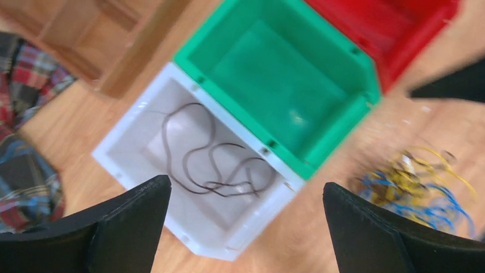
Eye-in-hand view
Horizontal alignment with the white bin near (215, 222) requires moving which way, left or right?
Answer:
left
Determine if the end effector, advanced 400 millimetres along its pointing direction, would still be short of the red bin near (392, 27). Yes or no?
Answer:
no
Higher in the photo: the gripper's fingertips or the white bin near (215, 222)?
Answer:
the gripper's fingertips
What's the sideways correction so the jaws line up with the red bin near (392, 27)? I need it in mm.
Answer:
right: 166
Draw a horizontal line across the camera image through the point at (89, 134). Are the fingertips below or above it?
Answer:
below
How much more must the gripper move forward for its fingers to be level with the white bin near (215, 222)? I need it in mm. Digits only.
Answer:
60
